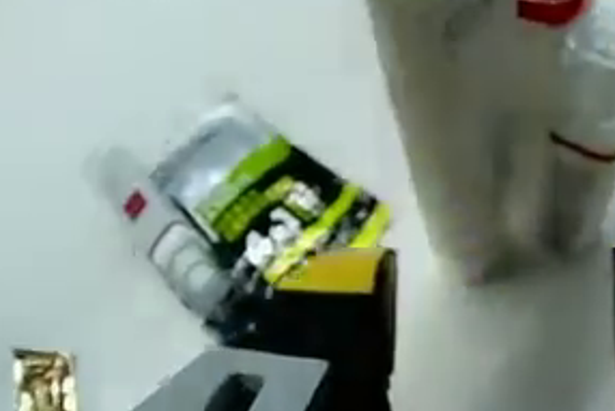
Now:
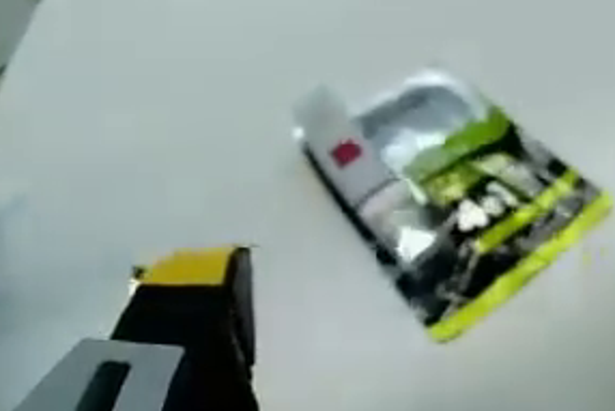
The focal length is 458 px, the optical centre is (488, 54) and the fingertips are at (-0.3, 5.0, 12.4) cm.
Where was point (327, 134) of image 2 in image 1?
[121, 190]
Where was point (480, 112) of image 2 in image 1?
[263, 140]
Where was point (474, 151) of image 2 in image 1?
[258, 180]
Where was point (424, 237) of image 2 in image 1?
[214, 277]
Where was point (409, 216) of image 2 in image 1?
[196, 258]
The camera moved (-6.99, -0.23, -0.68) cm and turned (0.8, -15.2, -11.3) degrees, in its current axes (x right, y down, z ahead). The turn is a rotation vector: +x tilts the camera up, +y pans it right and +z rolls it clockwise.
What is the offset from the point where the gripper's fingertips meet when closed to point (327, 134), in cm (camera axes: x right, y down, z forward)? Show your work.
In image 1: (121, 190)
Lens distortion: too large to triangulate
Depth by eye ≈ 23.4 cm
Right of the camera ≈ -8.7 cm
Down from the camera ≈ 4.3 cm
Offset = (right, down, depth) − fingertips = (-8.7, 4.3, 23.4) − (-0.3, 5.0, 12.4) = (-8.4, -0.7, 11.0) cm
Would closing now pinch that exact spot? no
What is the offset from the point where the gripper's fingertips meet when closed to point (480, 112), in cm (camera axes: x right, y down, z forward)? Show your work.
In image 1: (263, 140)
Lens distortion: too large to triangulate
Depth by eye ≈ 28.7 cm
Right of the camera = (x − centre x) × depth / focal length = (480 − 488) × 28.7 / 458 = -0.5 cm
Down from the camera = (y − centre y) × depth / focal length = (112 − 54) × 28.7 / 458 = 3.6 cm
Offset = (right, down, depth) − fingertips = (-0.5, 3.6, 28.7) − (-0.3, 5.0, 12.4) = (-0.2, -1.4, 16.3) cm
Would closing now pinch that exact spot? no
